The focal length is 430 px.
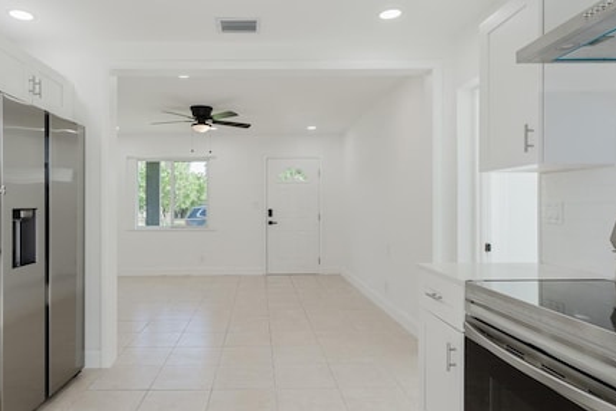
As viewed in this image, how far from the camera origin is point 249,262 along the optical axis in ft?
25.2

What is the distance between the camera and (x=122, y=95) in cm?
478

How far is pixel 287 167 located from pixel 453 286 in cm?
598

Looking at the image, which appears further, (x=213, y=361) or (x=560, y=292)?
(x=213, y=361)

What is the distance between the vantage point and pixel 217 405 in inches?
107

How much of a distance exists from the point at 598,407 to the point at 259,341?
3.17 metres

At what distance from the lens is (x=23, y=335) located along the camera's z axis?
2358 millimetres

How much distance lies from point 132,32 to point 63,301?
197cm

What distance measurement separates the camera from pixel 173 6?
267 centimetres

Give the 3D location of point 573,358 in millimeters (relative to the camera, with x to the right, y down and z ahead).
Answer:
(706, 407, 1219)

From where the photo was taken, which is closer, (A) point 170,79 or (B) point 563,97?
(B) point 563,97

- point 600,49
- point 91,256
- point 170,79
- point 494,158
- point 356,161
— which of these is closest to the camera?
point 600,49

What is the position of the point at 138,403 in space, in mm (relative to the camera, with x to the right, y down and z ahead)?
(-1088, 1256, 2735)

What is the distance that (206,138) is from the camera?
7472mm

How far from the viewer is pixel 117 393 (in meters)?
2.87

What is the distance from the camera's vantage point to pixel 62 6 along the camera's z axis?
8.55ft

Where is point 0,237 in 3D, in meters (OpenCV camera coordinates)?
(-1.60, 0.17, 2.16)

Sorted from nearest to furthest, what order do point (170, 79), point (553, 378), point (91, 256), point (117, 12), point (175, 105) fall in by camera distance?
point (553, 378) < point (117, 12) < point (91, 256) < point (170, 79) < point (175, 105)

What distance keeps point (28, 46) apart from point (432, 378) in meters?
3.58

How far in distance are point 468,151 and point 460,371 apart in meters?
2.01

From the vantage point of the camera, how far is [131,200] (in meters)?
7.43

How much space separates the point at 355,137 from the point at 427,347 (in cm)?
500

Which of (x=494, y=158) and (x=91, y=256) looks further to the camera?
(x=91, y=256)
